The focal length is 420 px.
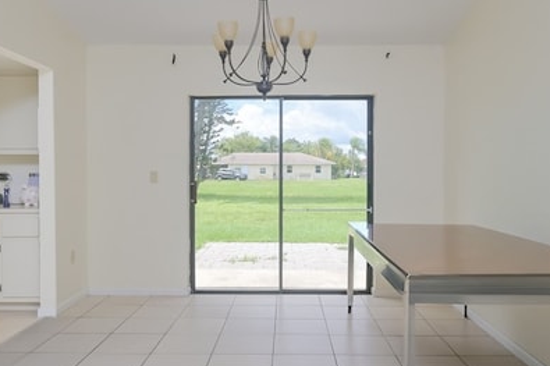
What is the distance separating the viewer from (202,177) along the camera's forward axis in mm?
4240

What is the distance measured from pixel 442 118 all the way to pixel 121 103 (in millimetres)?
3191

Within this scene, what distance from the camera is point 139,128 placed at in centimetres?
412

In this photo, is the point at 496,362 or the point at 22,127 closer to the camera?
the point at 496,362

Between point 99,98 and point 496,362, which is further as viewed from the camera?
point 99,98

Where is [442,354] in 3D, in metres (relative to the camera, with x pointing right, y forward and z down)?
(1.15, 2.96, 1.17)

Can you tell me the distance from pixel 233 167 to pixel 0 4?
2321mm

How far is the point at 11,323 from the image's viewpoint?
11.3 ft

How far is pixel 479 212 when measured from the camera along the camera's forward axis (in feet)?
11.3

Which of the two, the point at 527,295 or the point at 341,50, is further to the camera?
the point at 341,50

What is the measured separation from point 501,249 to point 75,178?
3533 mm

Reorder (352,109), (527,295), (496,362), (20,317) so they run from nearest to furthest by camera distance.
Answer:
1. (527,295)
2. (496,362)
3. (20,317)
4. (352,109)

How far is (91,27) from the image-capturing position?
3737 mm

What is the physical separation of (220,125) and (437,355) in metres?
2.74

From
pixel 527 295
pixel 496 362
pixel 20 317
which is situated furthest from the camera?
pixel 20 317

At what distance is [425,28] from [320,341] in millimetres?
2848

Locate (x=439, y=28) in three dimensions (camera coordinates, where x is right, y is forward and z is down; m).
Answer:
(1.50, 3.76, -1.42)

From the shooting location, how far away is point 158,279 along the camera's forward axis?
13.9 ft

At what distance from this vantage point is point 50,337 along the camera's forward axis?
318 centimetres

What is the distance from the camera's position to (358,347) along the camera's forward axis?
3023 mm

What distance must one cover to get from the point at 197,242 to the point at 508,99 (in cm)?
307

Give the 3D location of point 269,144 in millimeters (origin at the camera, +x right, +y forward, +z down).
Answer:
(-60, 4218, -403)

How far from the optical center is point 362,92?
4.12m
